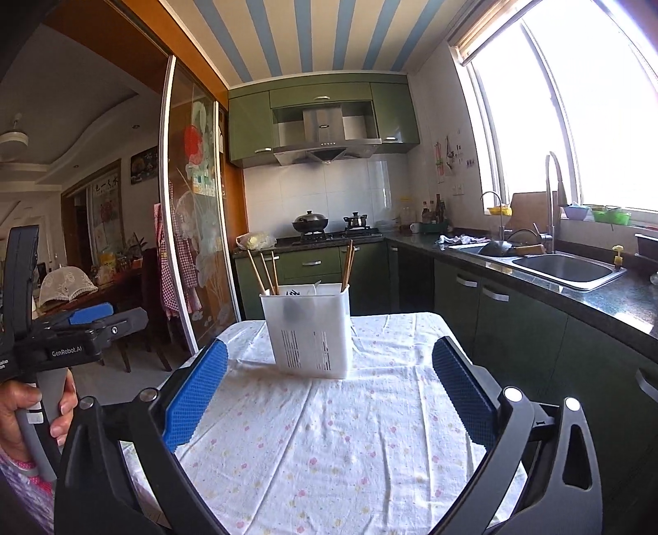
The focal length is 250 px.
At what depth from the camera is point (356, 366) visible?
1.458ft

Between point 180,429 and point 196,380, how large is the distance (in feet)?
0.075

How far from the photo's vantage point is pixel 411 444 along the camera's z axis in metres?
0.247

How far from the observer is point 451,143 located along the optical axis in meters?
1.626

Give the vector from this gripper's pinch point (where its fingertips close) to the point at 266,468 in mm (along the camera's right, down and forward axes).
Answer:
(-73, 199, 101)

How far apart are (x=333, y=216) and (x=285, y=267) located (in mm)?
808

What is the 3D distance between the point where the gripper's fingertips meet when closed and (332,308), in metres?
0.250

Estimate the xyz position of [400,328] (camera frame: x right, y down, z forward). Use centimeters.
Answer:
(17.6, 13.4, 57.9)

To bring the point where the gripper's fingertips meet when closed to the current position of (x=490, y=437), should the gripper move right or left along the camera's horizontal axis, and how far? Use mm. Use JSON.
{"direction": "right", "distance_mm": 52}

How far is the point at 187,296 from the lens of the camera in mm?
1278

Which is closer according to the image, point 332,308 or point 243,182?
point 332,308

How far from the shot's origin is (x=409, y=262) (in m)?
1.519

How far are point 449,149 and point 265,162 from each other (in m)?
1.701

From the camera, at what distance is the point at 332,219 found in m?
2.526

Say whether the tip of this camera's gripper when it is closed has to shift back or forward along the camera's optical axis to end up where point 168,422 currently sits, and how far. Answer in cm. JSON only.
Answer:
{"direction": "back", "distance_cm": 6.9}

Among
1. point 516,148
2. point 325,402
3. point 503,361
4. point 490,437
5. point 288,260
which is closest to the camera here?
point 490,437

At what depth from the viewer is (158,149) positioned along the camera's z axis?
100.8cm

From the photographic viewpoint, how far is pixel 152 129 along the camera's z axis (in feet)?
7.160

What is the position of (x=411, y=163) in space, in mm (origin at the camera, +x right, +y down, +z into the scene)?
(869, -1124, 2355)

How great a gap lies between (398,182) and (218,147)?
5.907 ft

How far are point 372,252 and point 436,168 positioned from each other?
3.133ft

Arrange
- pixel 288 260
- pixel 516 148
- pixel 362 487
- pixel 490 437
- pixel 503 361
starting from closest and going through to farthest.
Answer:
pixel 490 437 < pixel 362 487 < pixel 503 361 < pixel 516 148 < pixel 288 260

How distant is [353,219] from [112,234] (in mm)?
3177

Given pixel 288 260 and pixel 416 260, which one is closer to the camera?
pixel 416 260

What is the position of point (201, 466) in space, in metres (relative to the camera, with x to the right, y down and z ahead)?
(-0.159, 0.247, 0.220)

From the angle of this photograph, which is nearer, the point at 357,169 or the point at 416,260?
the point at 416,260

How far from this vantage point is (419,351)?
1.503ft
